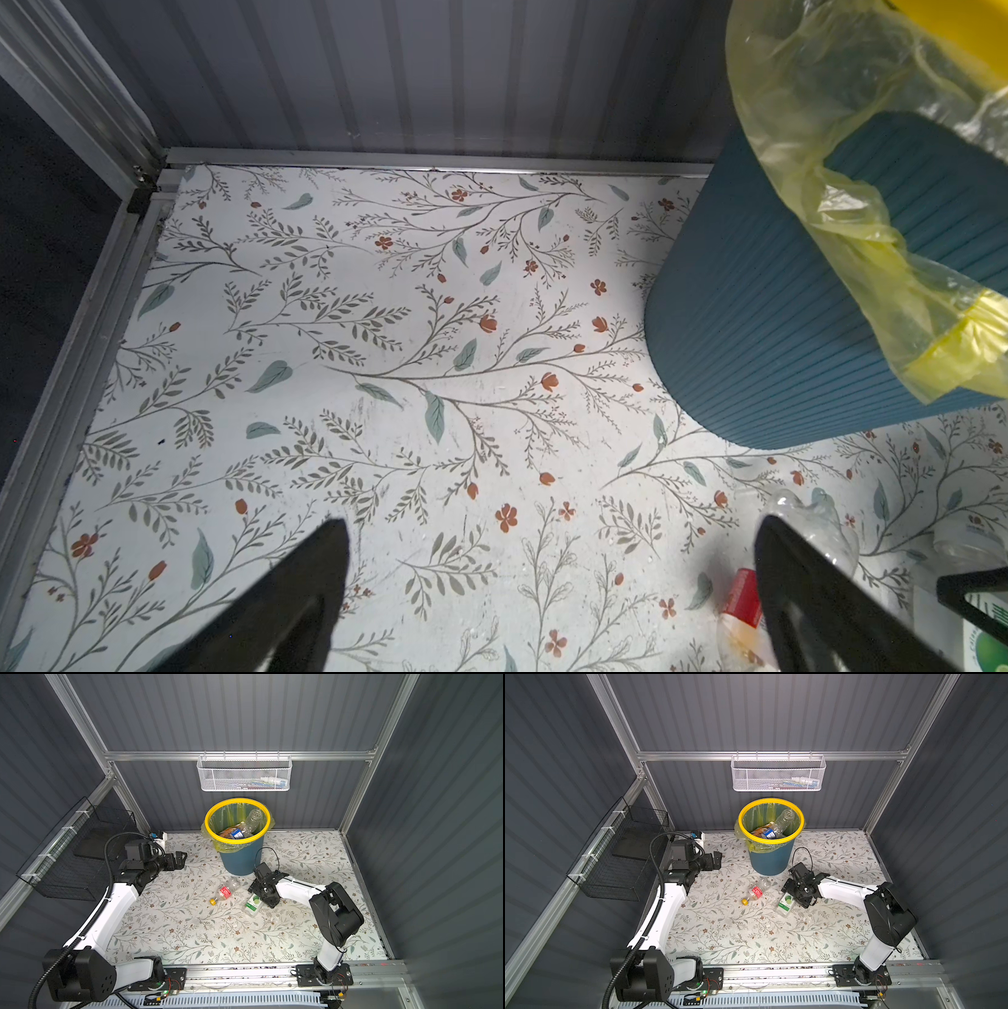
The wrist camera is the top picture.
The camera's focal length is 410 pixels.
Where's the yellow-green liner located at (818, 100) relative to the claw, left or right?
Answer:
right
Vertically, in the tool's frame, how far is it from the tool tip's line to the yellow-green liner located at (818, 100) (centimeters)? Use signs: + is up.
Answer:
+8.4
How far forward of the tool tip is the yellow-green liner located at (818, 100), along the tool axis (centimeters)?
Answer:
9.0
